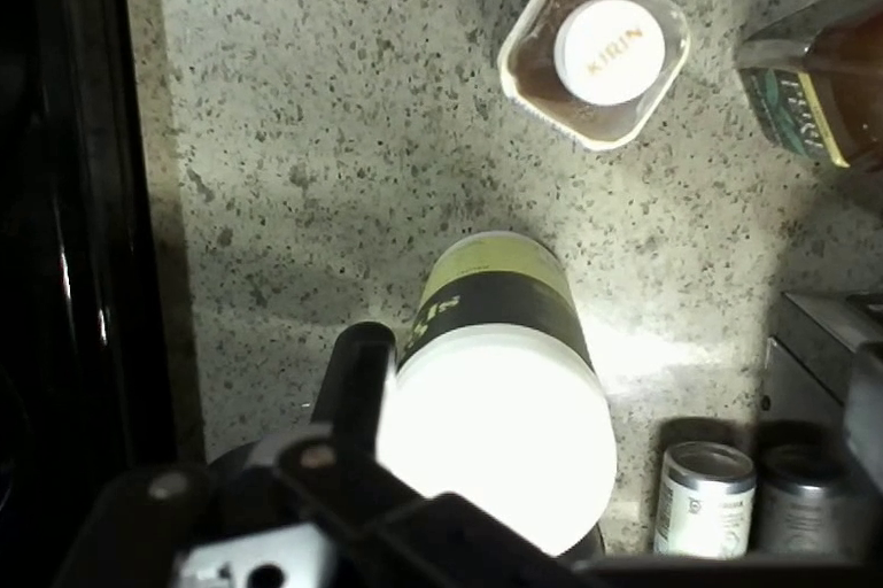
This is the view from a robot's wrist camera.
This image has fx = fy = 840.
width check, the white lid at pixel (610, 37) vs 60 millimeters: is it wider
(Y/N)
N.
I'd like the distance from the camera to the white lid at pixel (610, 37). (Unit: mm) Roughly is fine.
246 millimeters.
